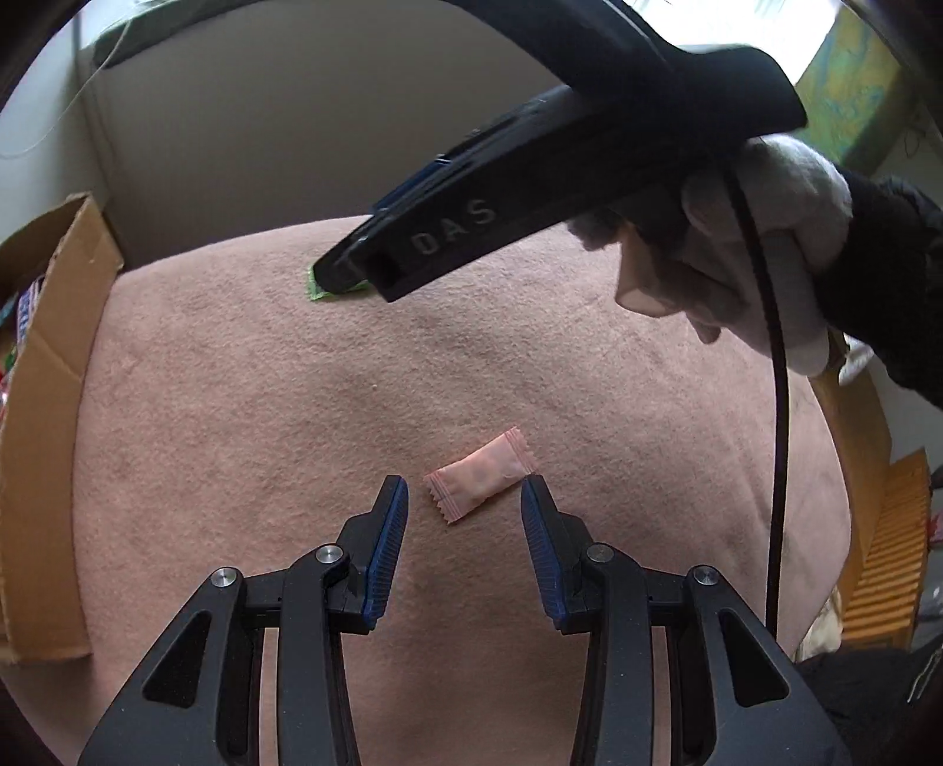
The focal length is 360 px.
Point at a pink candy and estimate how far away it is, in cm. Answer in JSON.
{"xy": [481, 475], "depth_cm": 15.2}
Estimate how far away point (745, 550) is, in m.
0.164
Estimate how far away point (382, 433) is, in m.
0.154
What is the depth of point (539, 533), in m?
0.091
